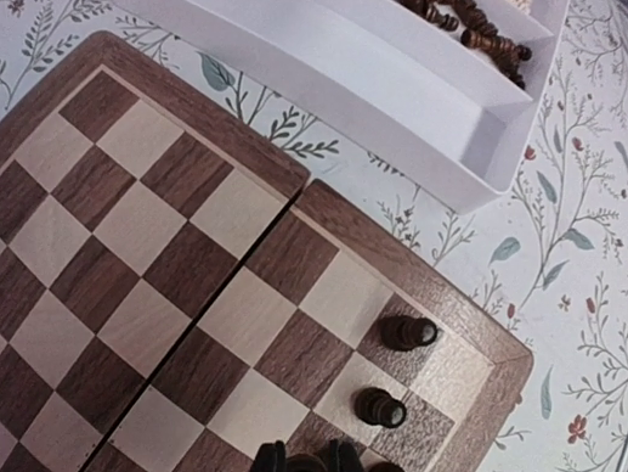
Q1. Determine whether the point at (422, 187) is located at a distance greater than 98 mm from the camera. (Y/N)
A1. Y

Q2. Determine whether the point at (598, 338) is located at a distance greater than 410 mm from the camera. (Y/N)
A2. N

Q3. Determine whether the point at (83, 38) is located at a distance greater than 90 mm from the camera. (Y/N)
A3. Y

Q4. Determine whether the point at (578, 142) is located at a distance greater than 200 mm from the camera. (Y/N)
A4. Y

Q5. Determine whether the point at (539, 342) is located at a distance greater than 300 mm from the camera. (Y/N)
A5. N

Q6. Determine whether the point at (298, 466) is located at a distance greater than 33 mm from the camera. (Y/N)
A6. Y

